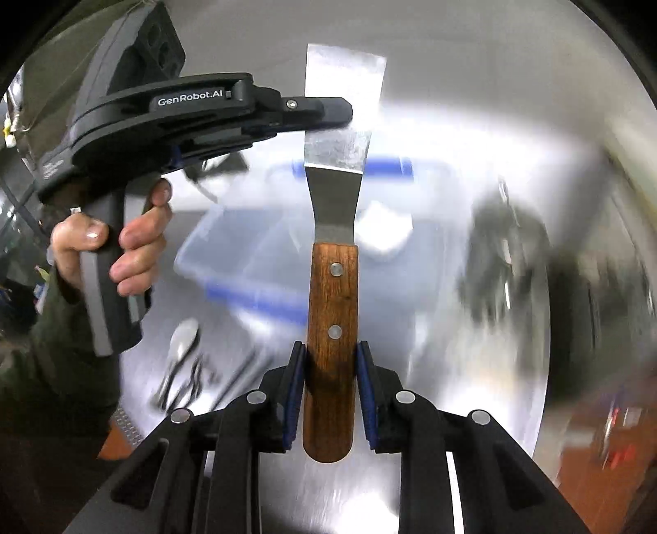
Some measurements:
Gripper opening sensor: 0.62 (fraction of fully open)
<question>Compute the depth of the steel table near (451, 369) in camera coordinates. Round it. Use a full sentence.</question>
<answer>The estimated depth of the steel table near (451, 369) from the camera is 0.25 m.</answer>
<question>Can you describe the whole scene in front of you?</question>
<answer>A flat-bladed tool with a riveted brown handle is held upright between two black gripper jaws, above a shiny metal surface. On the left, a person's hand holds another black gripper device, which is gripping the tool's blade. Behind the tool are a clear plastic container with blue clips and some utensils, all somewhat blurred.</answer>
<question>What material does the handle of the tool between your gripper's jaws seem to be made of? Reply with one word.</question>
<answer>Wood</answer>
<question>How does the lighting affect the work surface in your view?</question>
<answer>Bright light reflects off the shiny surface, leaving washed-out glare in places.</answer>
<question>Is it the surface at (186, 393) or the surface at (401, 397) that's closer to the camera? Use a full sentence.</question>
<answer>Between the surface at (186, 393) and the surface at (401, 397), the one more in the foreground is the surface at (401, 397).</answer>
<question>How far does the camera sit from the metal spatula near (332, 296)? Round it. Use a full sentence.</question>
<answer>Seen from the camera, the metal spatula near (332, 296) lies at a depth of 0.12 m.</answer>
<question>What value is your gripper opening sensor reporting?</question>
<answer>0.62 of fully open</answer>
